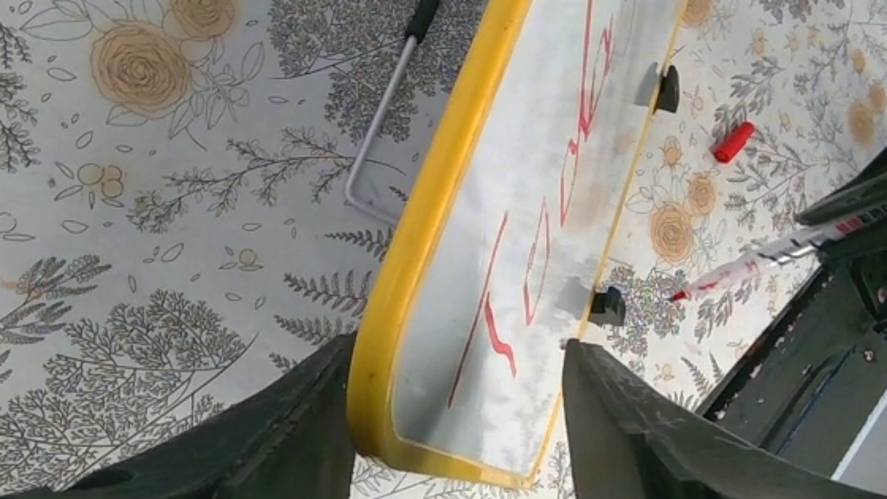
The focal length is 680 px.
Setting something down next to the red marker @ (738, 138) but not between the black handle @ (417, 29) and the red marker @ (738, 138), which side of the red marker @ (738, 138) should it go, right or left? Right
If the photo were rotated 360 degrees, which side would the red marker @ (738, 138) end up on, right or left? Right
